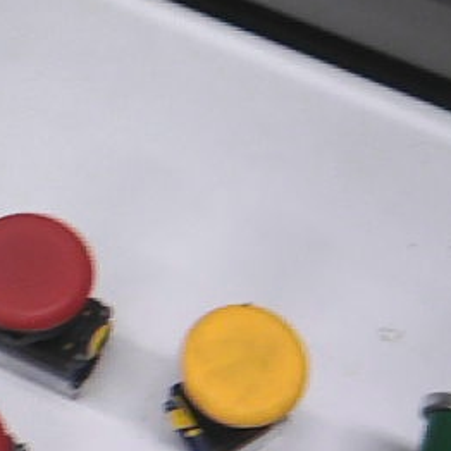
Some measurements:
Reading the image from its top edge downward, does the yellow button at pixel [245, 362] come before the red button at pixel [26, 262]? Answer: No.
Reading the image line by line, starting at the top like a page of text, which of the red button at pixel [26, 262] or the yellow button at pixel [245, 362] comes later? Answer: The yellow button.
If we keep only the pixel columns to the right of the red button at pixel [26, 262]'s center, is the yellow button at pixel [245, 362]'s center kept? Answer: Yes.
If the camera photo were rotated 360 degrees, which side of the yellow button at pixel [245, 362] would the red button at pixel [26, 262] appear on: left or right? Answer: Left.
